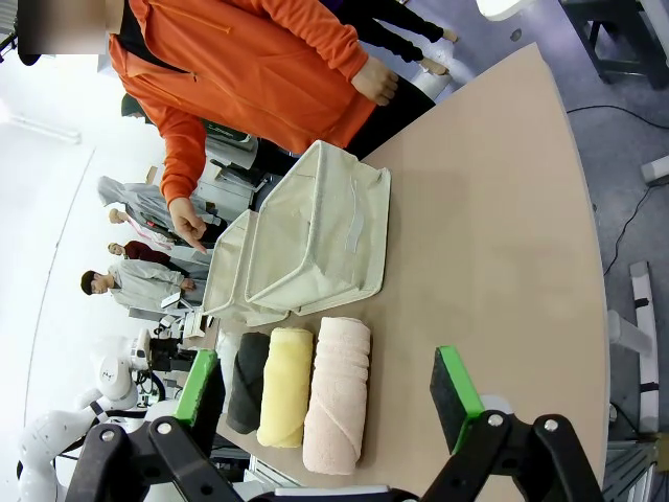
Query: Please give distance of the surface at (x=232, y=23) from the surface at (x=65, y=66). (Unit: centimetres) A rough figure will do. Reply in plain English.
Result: Measured point to point, the surface at (x=232, y=23) and the surface at (x=65, y=66) are 431 cm apart.
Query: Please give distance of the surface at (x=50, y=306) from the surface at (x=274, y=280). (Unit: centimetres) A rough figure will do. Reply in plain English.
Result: Measured point to point, the surface at (x=50, y=306) and the surface at (x=274, y=280) are 483 cm apart.
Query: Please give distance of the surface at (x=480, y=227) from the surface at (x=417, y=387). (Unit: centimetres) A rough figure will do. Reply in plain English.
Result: Measured point to point, the surface at (x=480, y=227) and the surface at (x=417, y=387) are 21 cm apart.
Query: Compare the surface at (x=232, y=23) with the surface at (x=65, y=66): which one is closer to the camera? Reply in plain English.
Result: Of the surface at (x=65, y=66) and the surface at (x=232, y=23), the one nearer the lens is the surface at (x=232, y=23).
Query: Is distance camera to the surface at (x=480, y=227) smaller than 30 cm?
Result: no
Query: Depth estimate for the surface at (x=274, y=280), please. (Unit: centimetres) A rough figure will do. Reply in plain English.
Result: The surface at (x=274, y=280) appears at a camera distance of 75 cm.
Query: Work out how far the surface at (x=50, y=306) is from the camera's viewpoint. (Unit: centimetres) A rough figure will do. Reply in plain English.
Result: In camera coordinates, the surface at (x=50, y=306) has a depth of 393 cm.
